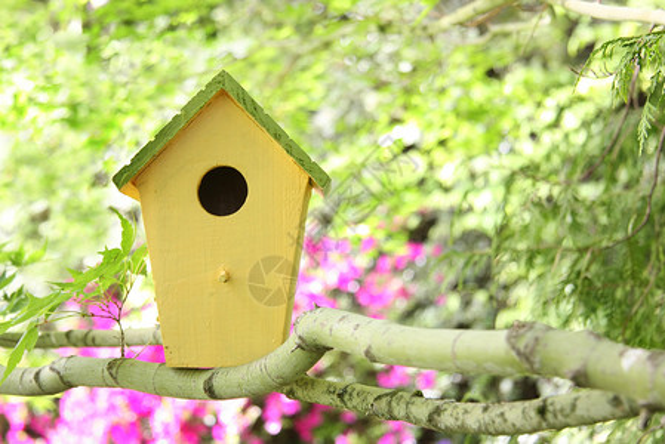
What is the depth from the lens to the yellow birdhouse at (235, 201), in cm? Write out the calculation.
Edges: (222, 70), (220, 368)
Real size parallel to the image plane ≈ 20.3 cm
Size in pixels = √((222 − 220)² + (368 − 70)²) = 298 px
Focal length ≈ 1730 px
Distance from the camera = focal length × real size / size in pixels = 1730 × 20.3 / 298 = 117.8 cm
